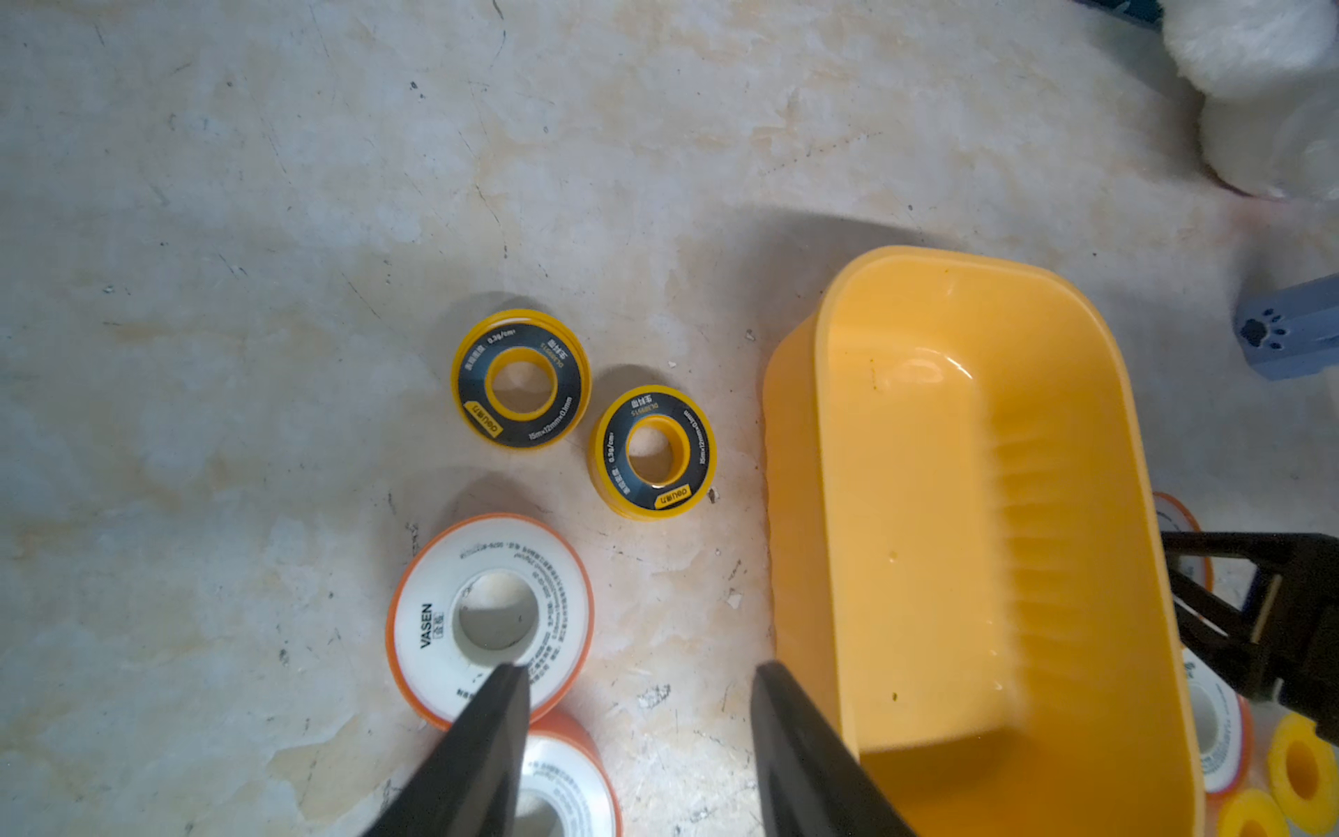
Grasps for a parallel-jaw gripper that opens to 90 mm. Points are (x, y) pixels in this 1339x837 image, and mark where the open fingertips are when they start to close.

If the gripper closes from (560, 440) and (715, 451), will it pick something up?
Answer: No

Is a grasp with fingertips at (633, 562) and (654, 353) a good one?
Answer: Yes

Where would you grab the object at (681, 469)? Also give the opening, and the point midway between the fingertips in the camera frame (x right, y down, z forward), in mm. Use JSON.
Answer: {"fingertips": [[616, 373], [683, 536]], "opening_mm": 76, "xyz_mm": [-1, 15, 213]}

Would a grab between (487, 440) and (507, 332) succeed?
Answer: No

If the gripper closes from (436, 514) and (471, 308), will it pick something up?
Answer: No

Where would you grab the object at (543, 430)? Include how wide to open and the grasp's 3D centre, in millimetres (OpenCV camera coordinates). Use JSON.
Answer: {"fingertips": [[455, 452], [587, 329]], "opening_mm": 76, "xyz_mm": [-55, -13, 204]}

